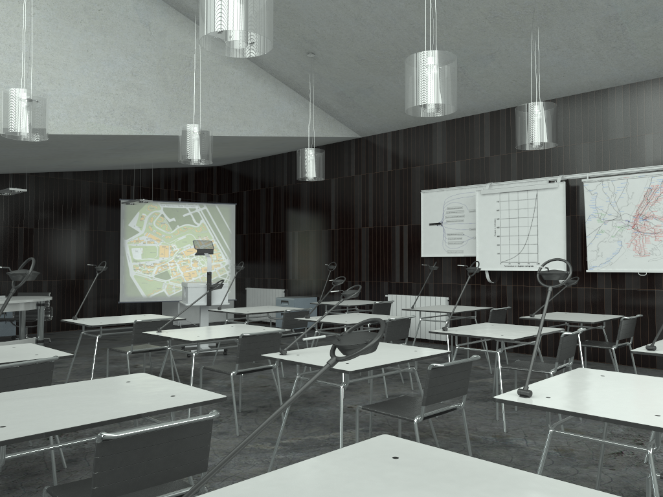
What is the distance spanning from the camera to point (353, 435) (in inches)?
155

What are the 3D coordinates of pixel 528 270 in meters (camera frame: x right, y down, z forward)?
(2.46, 0.27, 7.16)

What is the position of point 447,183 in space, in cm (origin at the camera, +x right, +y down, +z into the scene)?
(168, -94, 828)

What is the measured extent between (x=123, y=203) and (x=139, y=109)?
271 cm

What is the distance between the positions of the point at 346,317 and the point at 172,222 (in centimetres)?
570

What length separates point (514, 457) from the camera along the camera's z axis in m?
3.49

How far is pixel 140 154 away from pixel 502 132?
17.1ft

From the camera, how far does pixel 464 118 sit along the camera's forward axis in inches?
321

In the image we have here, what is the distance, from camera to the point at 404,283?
876 centimetres

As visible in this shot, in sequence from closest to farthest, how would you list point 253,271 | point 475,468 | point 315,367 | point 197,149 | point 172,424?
point 475,468 → point 172,424 → point 315,367 → point 197,149 → point 253,271

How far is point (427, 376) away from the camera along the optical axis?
2766mm

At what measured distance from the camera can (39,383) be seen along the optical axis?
9.62 feet

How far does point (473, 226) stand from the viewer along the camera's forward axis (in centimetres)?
792

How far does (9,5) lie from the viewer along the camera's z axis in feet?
18.7

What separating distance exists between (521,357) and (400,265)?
7.81 ft

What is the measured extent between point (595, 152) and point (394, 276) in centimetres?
336

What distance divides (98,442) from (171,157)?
27.4ft

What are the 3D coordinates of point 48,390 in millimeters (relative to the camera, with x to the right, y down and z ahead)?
(-1155, 581, 2347)

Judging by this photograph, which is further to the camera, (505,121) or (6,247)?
(6,247)

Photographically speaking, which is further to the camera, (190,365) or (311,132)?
(311,132)

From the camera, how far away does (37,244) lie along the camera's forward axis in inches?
377

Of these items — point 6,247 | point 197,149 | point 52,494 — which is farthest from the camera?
point 6,247

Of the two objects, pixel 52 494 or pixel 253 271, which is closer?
pixel 52 494
